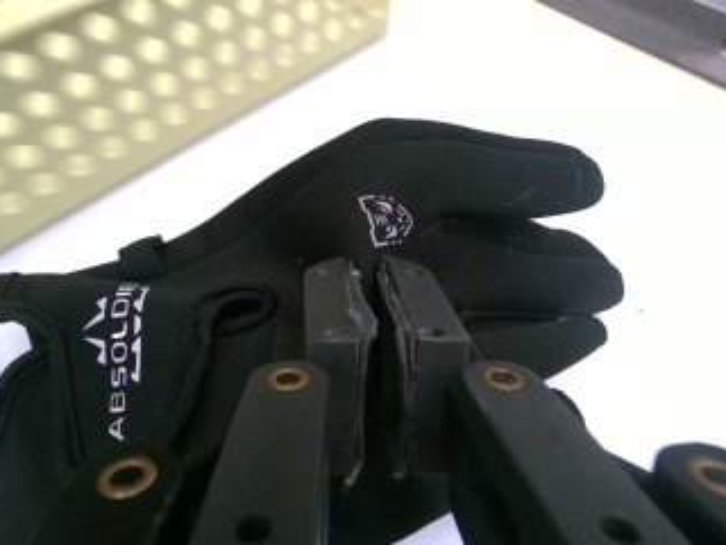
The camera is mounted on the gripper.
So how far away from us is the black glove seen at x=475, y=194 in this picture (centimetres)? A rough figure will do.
Roughly 15 cm.
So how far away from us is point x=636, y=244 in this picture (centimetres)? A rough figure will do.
Roughly 21 cm.
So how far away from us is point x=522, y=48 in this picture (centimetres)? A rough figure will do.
Roughly 27 cm.
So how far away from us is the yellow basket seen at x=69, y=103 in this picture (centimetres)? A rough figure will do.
Roughly 17 cm.
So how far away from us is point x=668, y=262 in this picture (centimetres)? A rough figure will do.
Roughly 20 cm.
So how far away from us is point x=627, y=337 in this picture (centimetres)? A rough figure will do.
Roughly 18 cm.
